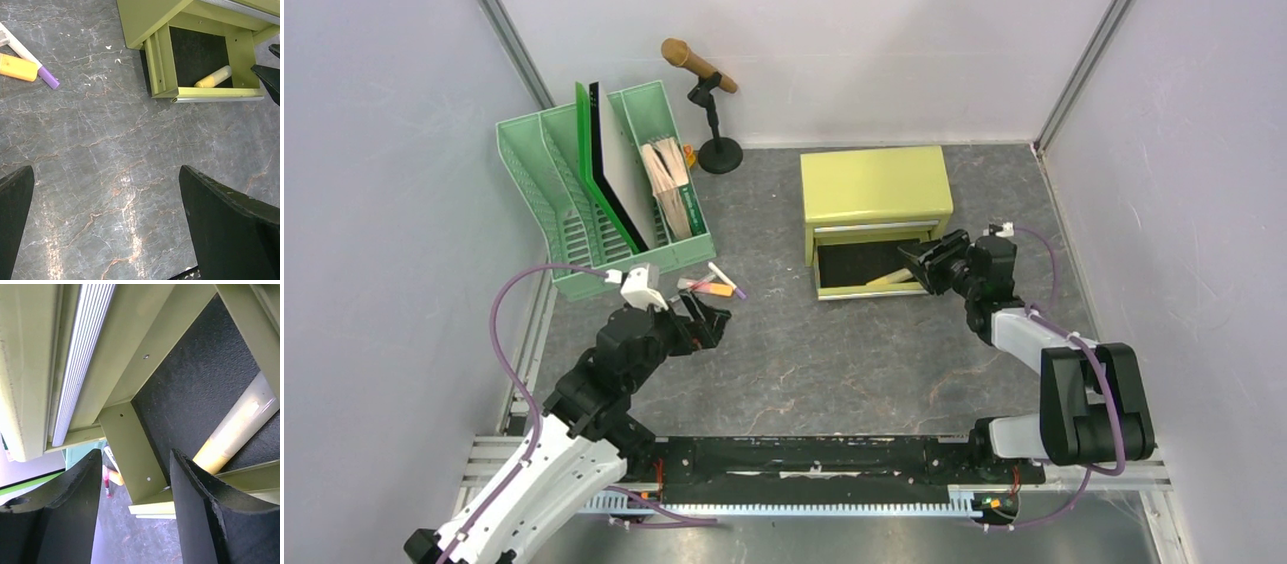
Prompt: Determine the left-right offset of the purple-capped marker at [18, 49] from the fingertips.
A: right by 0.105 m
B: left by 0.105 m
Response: B

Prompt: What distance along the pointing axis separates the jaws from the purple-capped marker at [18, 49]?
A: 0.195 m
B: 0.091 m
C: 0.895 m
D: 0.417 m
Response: A

